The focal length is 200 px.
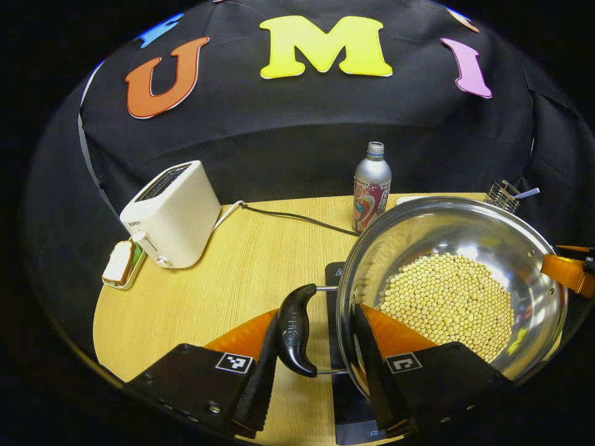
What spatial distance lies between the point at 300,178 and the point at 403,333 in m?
0.511

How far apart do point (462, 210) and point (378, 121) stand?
38.4cm

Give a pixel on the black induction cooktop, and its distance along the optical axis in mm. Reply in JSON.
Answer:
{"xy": [334, 347], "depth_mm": 190}

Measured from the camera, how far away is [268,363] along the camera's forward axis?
74 mm

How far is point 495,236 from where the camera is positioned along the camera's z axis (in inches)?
5.74

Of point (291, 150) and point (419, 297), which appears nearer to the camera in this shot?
point (419, 297)

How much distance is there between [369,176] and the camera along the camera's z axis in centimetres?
26.6

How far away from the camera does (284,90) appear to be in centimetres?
38.2

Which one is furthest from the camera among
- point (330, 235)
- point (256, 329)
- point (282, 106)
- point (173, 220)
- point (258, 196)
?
point (258, 196)

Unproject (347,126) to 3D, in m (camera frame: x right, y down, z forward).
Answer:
(0.118, -0.282, 0.437)

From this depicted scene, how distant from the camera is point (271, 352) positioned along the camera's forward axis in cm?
8.7

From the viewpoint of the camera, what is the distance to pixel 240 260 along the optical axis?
0.341 meters

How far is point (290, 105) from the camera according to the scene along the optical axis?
40.9 cm

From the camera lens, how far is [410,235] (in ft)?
0.607

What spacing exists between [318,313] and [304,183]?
0.416 m

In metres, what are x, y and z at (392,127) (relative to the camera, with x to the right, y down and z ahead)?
(0.242, -0.293, 0.427)

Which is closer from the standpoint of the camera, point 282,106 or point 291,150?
point 282,106

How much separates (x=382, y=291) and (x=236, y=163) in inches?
19.62
